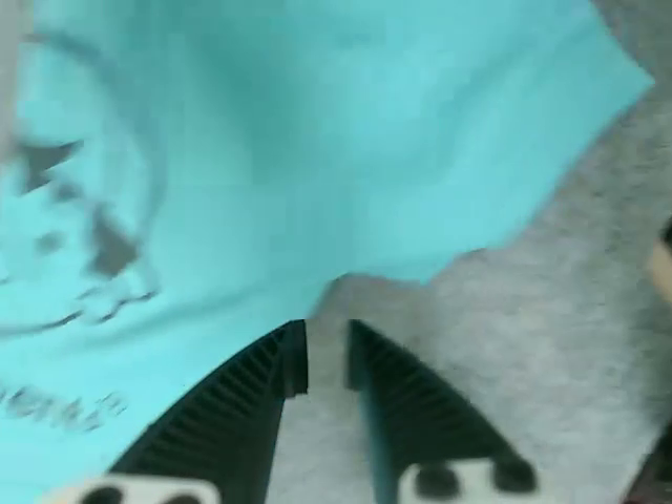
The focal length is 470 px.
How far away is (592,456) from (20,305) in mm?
285

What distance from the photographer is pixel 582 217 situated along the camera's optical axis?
200mm

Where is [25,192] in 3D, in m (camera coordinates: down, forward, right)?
(-0.027, 0.212, -0.138)

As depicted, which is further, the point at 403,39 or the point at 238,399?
the point at 403,39

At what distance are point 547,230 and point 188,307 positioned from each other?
16.4 centimetres

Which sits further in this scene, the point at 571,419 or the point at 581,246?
the point at 571,419

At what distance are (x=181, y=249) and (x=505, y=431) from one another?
0.578 ft

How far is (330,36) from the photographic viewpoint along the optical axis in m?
0.188

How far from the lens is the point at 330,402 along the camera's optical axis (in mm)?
231

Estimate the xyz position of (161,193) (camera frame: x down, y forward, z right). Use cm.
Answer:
(-2.6, 20.8, -7.6)

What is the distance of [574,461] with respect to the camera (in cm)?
23.2

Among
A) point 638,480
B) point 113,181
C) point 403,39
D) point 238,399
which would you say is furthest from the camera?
point 638,480

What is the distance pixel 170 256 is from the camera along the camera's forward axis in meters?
0.216

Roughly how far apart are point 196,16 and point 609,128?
170 millimetres

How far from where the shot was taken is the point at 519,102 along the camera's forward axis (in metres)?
0.190

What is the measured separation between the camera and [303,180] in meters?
0.203

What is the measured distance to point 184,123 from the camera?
20.0cm
